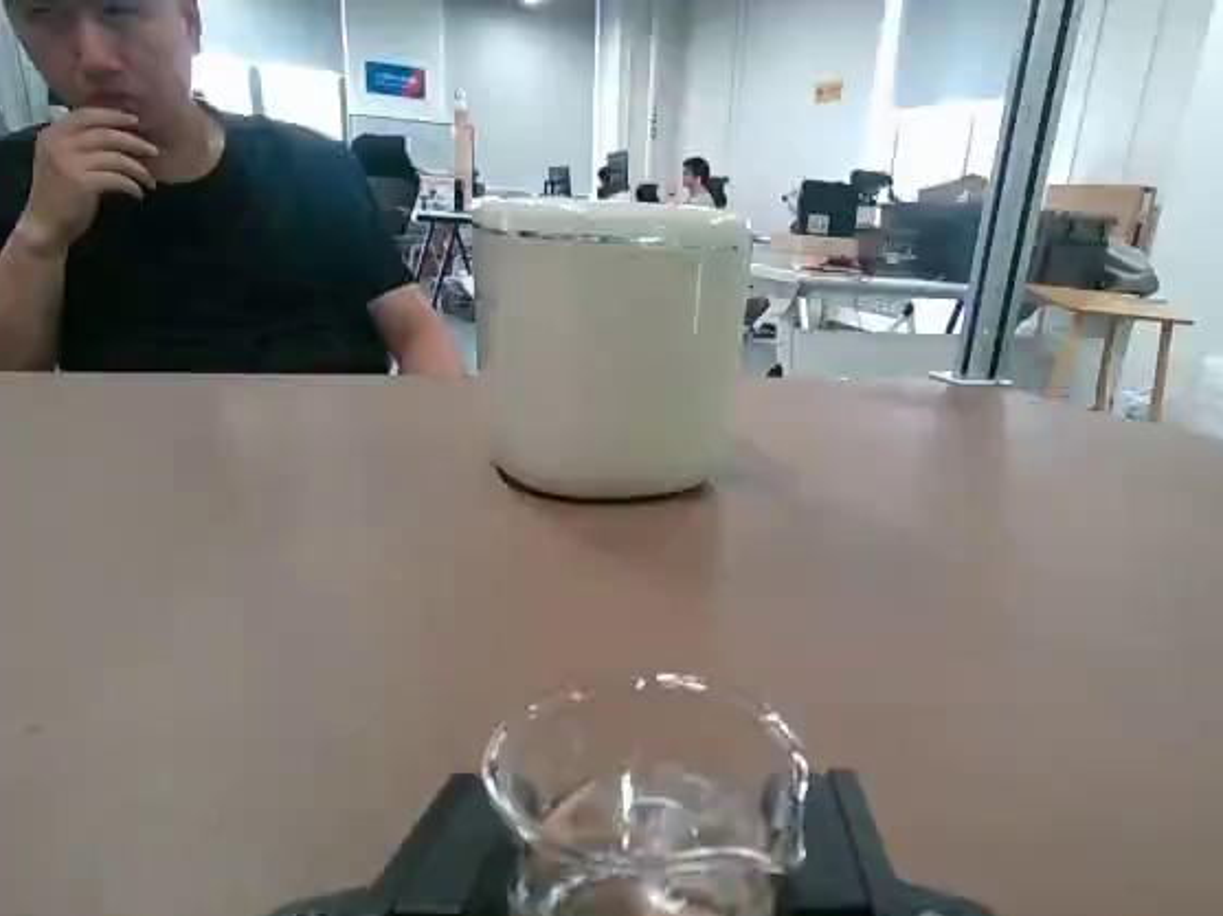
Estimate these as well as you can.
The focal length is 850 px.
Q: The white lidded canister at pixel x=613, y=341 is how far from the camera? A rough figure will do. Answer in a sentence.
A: The estimated depth of the white lidded canister at pixel x=613, y=341 from the camera is 39 cm.
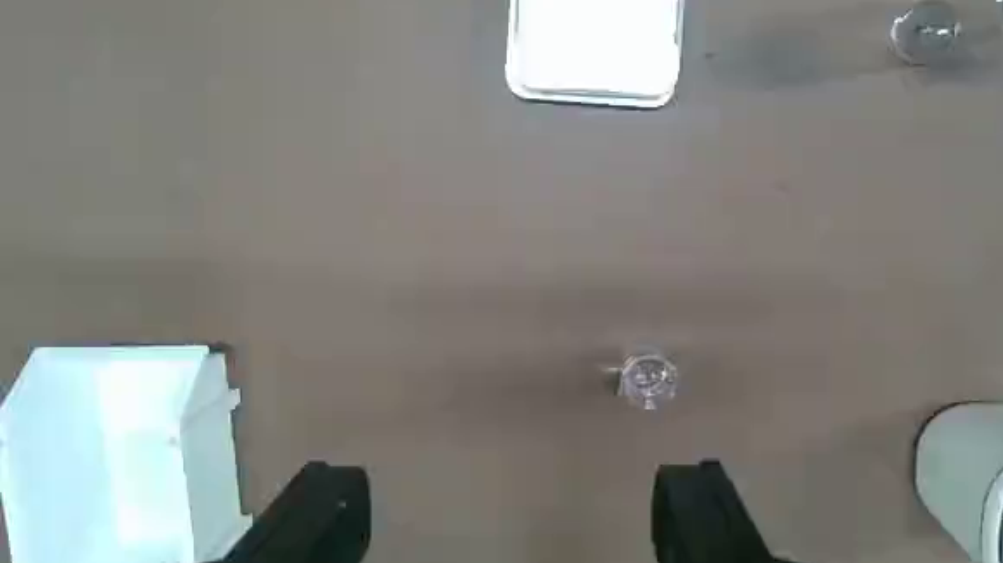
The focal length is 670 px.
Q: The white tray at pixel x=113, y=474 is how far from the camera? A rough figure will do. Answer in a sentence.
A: The estimated depth of the white tray at pixel x=113, y=474 from the camera is 66 cm.
